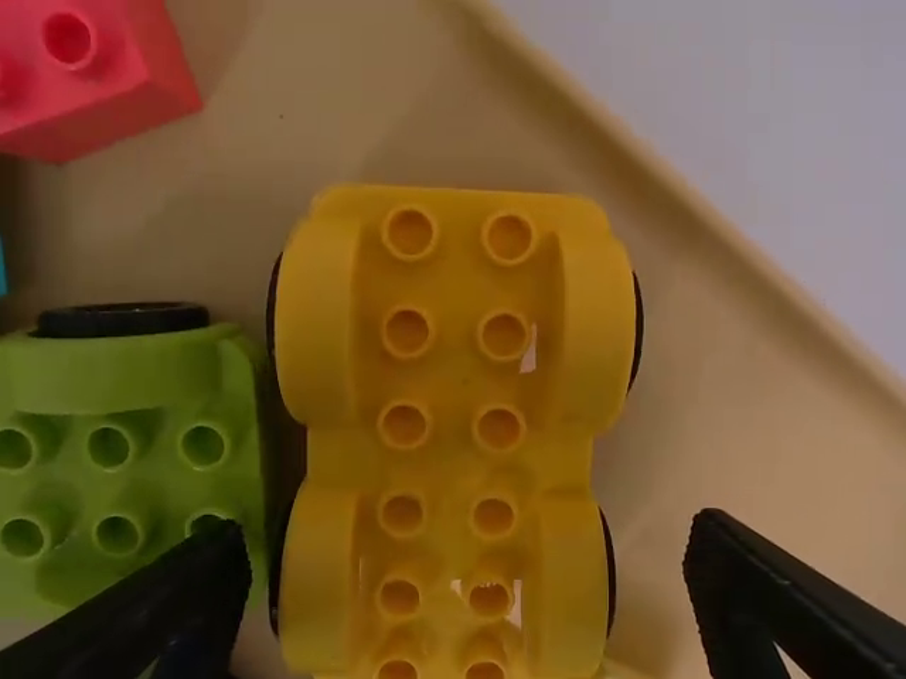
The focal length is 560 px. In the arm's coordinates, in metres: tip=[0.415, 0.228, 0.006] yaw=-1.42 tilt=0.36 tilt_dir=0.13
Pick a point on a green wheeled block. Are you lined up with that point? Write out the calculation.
Green wheeled block: pixel (157, 488)
Spot straight below the gripper: (467, 538)
Error right in the picture ≈ -0.053 m
Error up in the picture ≈ 0.010 m
Picture right, in the arm's axes = (cos(yaw), sin(yaw)) = (cos(-1.42), sin(-1.42)) = (0.150, -0.989)
Picture up, in the arm's axes = (-sin(yaw), cos(yaw)) = (0.989, 0.150)
Move = error right * picture right + error up * picture up = -0.053 * (0.150, -0.989) + 0.010 * (0.989, 0.150) = (0.002, 0.054) m
New position = tip + move = (0.415, 0.228) + (0.002, 0.054) = (0.417, 0.282) m
Distance to move = sqrt(0.002^2 + 0.054^2) = 0.054 m
Lined up (within 0.02 m)? 0.054 >= 0.02, so no
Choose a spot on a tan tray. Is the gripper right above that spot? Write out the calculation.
Tan tray: pixel (708, 384)
Spot straight below the gripper: (467, 538)
Error right in the picture ≈ 0.054 m
Error up in the picture ≈ 0.023 m
Picture right, in the arm's axes = (cos(yaw), sin(yaw)) = (cos(-1.42), sin(-1.42)) = (0.150, -0.989)
Picture up, in the arm's axes = (-sin(yaw), cos(yaw)) = (0.989, 0.150)
Move = error right * picture right + error up * picture up = 0.054 * (0.150, -0.989) + 0.023 * (0.989, 0.150) = (0.031, -0.050) m
New position = tip + move = (0.415, 0.228) + (0.031, -0.050) = (0.446, 0.178) m
Distance to move = sqrt(0.031^2 + (-0.050)^2) = 0.059 m
Lined up (within 0.02 m)? 0.059 >= 0.02, so no
